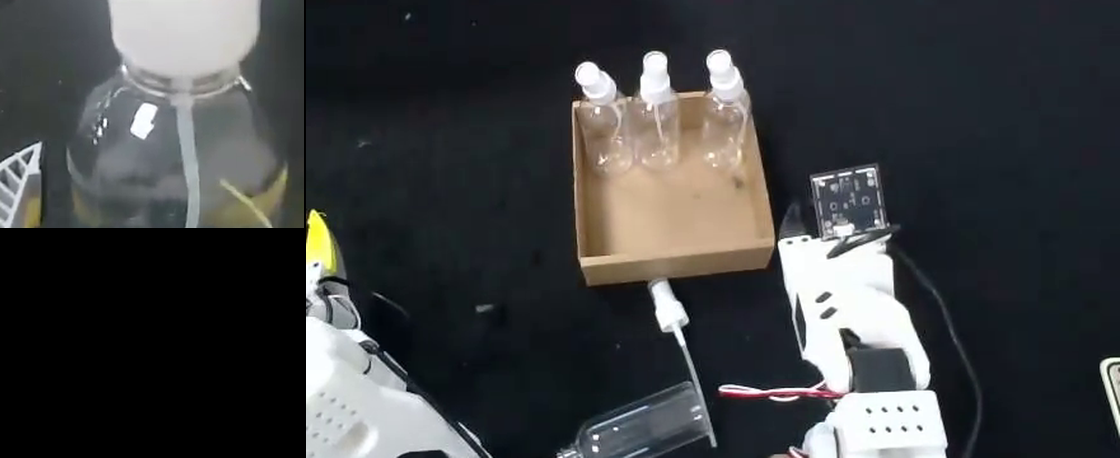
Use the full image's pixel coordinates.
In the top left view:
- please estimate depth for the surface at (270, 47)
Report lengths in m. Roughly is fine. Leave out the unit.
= 0.31
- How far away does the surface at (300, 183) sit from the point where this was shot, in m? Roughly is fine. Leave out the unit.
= 0.22
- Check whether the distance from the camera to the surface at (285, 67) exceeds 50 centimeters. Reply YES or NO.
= NO
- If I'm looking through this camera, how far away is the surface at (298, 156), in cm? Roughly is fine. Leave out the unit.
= 23
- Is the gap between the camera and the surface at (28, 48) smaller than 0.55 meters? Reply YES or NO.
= YES
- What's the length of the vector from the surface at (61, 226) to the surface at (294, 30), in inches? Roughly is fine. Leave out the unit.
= 8
